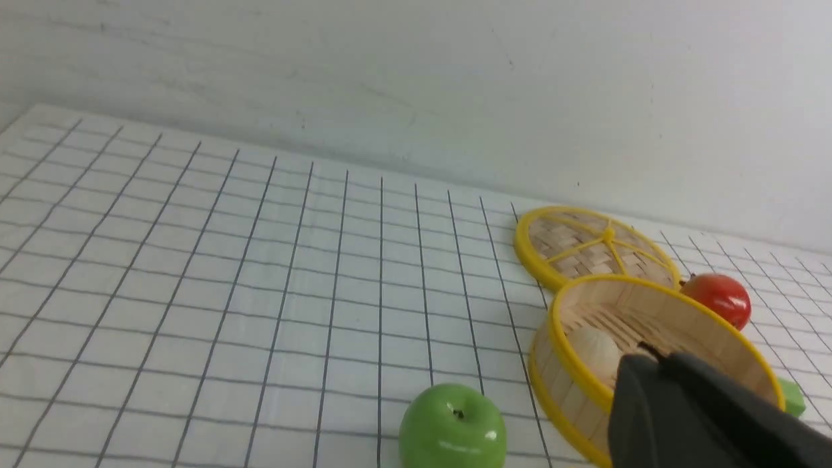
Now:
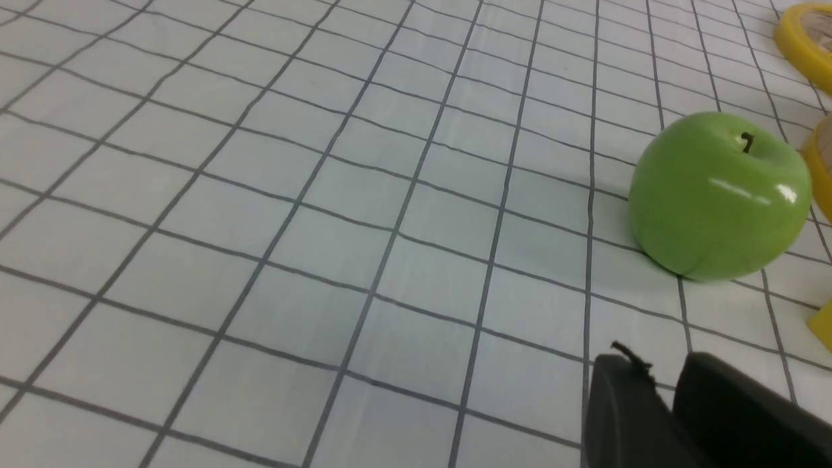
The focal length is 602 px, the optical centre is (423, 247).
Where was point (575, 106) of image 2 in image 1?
[366, 356]
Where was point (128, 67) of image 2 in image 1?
[3, 420]
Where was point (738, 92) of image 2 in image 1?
[486, 307]
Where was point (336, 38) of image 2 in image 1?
[173, 340]
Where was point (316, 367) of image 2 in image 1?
out of view
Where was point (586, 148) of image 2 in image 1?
[375, 396]
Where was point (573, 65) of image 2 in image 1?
[363, 315]
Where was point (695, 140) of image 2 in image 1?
[428, 415]
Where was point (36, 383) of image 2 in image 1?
out of view
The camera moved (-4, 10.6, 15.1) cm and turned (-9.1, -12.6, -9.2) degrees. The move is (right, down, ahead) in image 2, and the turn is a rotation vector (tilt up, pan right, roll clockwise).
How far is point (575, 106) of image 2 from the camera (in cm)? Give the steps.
In image 1: (366, 356)
Lens distortion: small
With the camera's turn undone = (366, 356) rotated by (9.1, 12.6, 9.2) degrees = (490, 260)
Disparity in y = 260 − 106 = 154 px
Pixels from centre = 260 − 247 = 13 px
Depth = (focal length × move down − pixels from centre × move ahead) ÷ disparity = (602 × 10.6 − 13 × 15.1) ÷ 154 = (6381.2 − 196.3) ÷ 154 = 6184.9 ÷ 154 = 40.2 cm
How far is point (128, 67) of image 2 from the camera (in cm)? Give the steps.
In image 1: (3, 420)
Lens distortion: small
With the camera's turn undone = (3, 420) rotated by (9.1, 12.6, 9.2) degrees = (171, 257)
Disparity in y = 257 − 67 = 190 px
Pixels from centre = 257 − 247 = 10 px
Depth = (focal length × move down − pixels from centre × move ahead) ÷ disparity = (602 × 10.6 − 10 × 15.1) ÷ 190 = (6381.2 − 151) ÷ 190 = 6230.2 ÷ 190 = 32.8 cm
